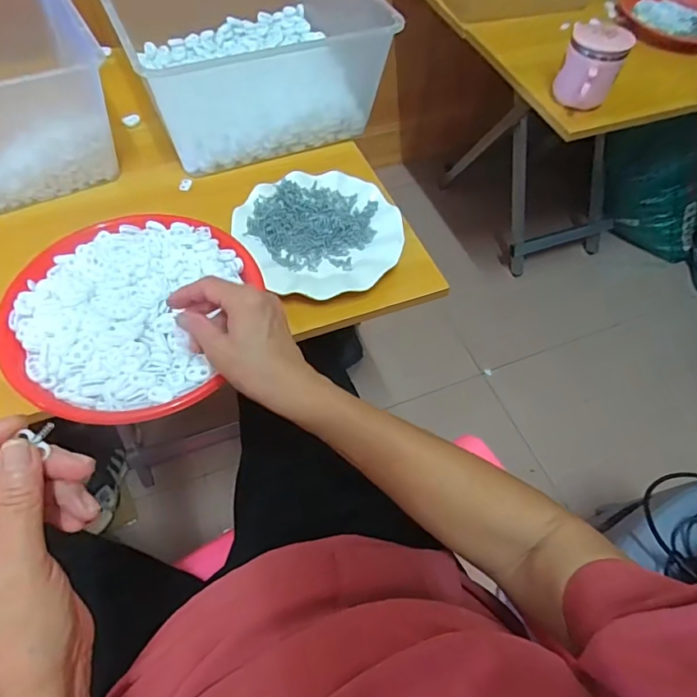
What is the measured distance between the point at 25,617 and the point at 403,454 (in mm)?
235

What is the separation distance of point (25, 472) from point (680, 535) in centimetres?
67.1

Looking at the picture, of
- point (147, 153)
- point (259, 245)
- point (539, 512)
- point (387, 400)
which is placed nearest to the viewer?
point (539, 512)

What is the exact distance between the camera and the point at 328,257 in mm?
544

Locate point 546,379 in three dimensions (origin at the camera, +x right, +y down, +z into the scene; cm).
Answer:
(39.7, 6.3, 101.8)

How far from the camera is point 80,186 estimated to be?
0.579m

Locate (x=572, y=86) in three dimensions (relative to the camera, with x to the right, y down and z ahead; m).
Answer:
(0.301, -0.351, 0.694)

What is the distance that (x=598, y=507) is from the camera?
0.911m

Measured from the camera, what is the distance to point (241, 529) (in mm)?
514

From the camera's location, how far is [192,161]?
1.979ft

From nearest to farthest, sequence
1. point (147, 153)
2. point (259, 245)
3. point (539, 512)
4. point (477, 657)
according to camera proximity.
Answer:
point (477, 657) → point (539, 512) → point (259, 245) → point (147, 153)

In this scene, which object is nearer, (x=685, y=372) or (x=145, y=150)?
(x=145, y=150)

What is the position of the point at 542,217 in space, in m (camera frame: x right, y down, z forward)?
(0.426, -0.287, 1.127)

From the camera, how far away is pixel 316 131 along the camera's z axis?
0.632 m

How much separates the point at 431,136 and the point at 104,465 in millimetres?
1034

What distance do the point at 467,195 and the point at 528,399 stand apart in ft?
1.770

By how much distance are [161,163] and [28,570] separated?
21.23 inches

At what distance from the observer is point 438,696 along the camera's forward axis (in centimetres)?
23.3

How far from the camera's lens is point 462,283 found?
1.215 metres

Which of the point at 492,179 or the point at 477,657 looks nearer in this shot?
the point at 477,657

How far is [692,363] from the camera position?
1021mm

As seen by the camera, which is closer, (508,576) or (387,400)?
(508,576)

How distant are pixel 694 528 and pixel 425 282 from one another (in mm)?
435
